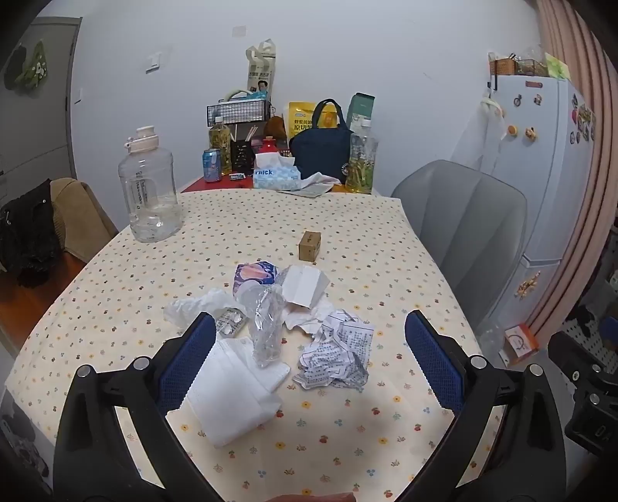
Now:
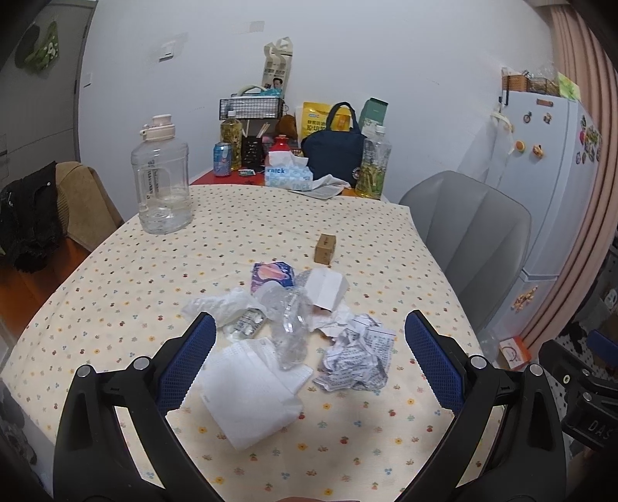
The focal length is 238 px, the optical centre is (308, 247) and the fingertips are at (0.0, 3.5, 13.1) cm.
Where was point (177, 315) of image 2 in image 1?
[164, 318]
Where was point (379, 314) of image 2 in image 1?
[365, 309]
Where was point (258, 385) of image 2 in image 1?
[236, 384]
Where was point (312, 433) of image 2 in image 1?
[290, 431]
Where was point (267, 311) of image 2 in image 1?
[246, 310]
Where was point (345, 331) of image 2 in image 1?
[321, 328]
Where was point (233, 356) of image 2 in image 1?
[213, 356]
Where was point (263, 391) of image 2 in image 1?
[240, 389]
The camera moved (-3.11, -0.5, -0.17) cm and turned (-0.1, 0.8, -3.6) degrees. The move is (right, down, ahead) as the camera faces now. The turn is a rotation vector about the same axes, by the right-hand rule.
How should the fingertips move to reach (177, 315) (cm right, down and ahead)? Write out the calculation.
Match in image 1: (164, 318)
Lens distortion: too large to triangulate
Depth by eye ≈ 25.5 cm
Right of the camera ≈ -16.3 cm
Down from the camera ≈ 8.5 cm
Offset = (right, down, depth) - fingertips = (-16.3, 8.5, 25.5) - (0.0, 3.5, 13.1) = (-16.3, 5.0, 12.4) cm
Between the fingers? no
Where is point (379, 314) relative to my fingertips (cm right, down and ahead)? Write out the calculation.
Match in image 1: (365, 309)
Lens distortion: too large to triangulate
Depth by eye ≈ 30.2 cm
Right of the camera ≈ 9.6 cm
Down from the camera ≈ 9.2 cm
Offset = (right, down, depth) - fingertips = (9.6, 9.2, 30.2) - (0.0, 3.5, 13.1) = (9.6, 5.7, 17.1) cm
Between the fingers? no
